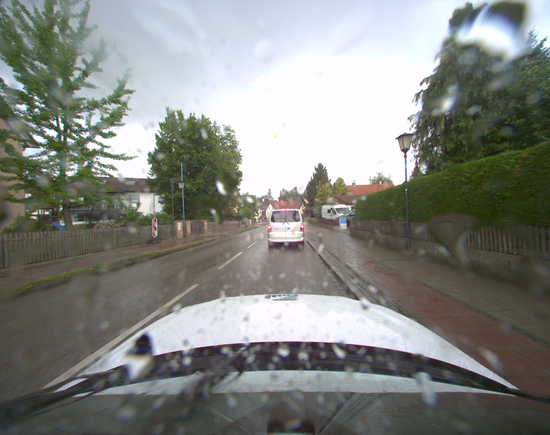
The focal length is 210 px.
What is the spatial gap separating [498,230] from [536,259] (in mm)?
813

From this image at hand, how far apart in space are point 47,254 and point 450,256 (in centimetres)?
1263

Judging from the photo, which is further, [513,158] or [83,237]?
[83,237]

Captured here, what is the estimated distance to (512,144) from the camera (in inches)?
257

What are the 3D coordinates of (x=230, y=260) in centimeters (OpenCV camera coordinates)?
(-176, 159, 745)

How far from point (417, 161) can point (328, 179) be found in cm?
2732

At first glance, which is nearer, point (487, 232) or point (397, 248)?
point (487, 232)

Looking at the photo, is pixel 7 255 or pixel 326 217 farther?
pixel 326 217

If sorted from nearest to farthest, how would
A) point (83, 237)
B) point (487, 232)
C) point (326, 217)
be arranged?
1. point (487, 232)
2. point (83, 237)
3. point (326, 217)

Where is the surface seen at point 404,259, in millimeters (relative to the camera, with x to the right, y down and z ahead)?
(3733, 1264, 6110)

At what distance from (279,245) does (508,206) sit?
7601 millimetres

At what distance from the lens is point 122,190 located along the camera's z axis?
32.7 meters

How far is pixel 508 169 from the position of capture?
403 cm

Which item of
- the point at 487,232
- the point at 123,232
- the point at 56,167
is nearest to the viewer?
the point at 487,232

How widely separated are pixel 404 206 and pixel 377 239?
9.21 feet

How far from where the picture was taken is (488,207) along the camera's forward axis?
14.6 ft

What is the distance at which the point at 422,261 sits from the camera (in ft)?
19.2

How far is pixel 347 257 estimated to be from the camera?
695cm

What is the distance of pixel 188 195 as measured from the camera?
70.6 ft

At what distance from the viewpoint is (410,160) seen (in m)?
9.71

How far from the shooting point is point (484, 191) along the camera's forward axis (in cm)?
451

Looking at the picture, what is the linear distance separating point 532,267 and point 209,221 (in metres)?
23.4

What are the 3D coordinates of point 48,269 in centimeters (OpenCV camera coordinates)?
(-716, 162, 641)
